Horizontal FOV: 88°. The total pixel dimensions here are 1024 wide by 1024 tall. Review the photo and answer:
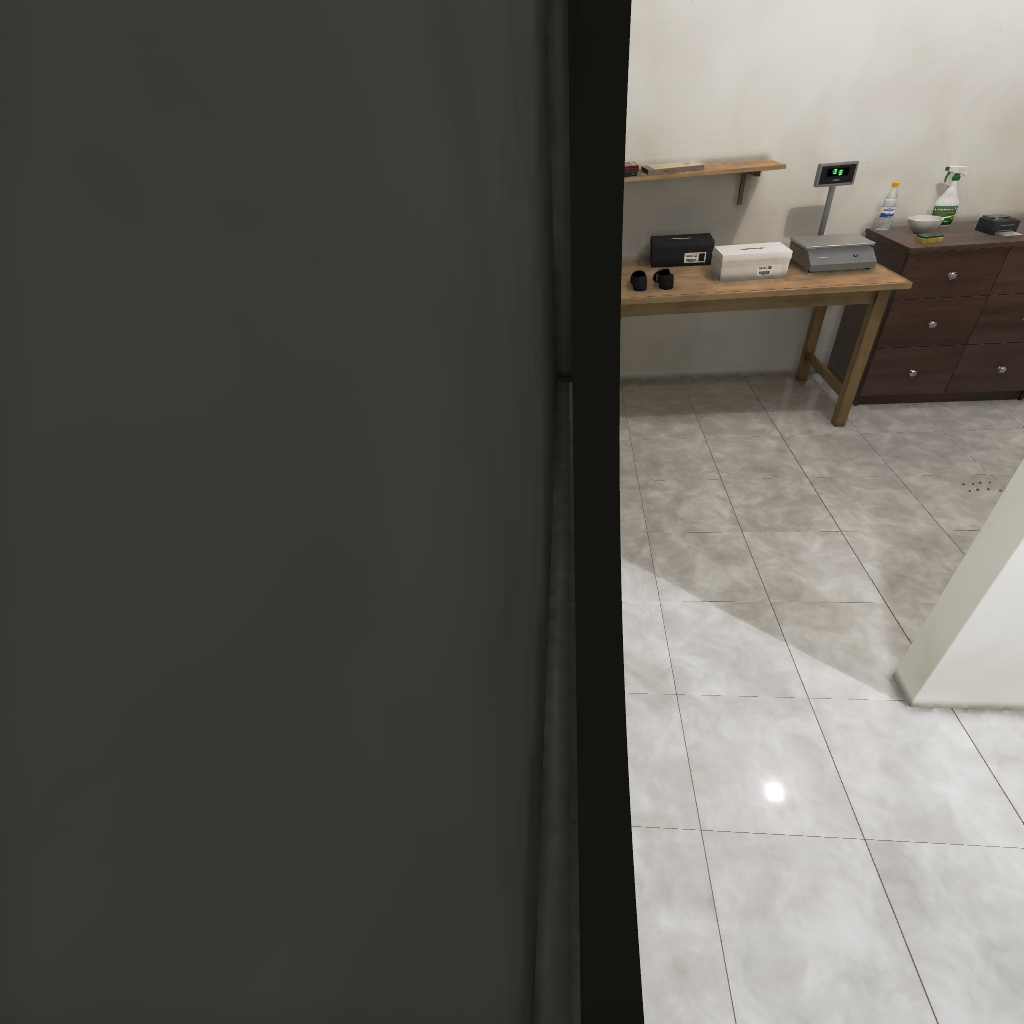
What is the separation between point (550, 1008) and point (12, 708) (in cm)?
147.8

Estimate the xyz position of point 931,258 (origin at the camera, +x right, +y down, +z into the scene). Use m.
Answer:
(2.012, -1.216, 2.527)

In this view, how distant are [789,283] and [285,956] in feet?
9.69

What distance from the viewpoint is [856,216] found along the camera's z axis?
285.3cm

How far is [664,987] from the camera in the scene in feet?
3.76

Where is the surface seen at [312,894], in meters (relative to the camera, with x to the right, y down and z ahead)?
(-0.074, 0.142, 0.196)

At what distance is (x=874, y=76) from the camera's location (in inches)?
98.43

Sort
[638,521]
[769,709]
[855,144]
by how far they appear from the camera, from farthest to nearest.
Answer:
[855,144], [638,521], [769,709]

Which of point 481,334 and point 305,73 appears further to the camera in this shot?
point 481,334

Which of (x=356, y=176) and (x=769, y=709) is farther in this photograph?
(x=769, y=709)

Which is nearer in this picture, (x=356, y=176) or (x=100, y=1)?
(x=100, y=1)

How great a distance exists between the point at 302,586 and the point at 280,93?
0.17 metres

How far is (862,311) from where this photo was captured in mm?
2938

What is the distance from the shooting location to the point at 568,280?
3.27 meters

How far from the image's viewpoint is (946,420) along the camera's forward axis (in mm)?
2837

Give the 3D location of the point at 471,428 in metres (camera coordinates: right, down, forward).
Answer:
(-0.040, -0.082, 0.516)

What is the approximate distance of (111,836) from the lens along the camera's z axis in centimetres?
11.2

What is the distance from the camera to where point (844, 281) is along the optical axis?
244.0 cm

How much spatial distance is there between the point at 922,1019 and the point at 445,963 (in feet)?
4.34

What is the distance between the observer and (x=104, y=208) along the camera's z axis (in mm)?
112

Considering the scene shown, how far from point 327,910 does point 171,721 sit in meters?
0.13

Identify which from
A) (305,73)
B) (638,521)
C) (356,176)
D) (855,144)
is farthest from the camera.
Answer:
(855,144)

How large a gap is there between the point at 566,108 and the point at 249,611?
11.079 ft
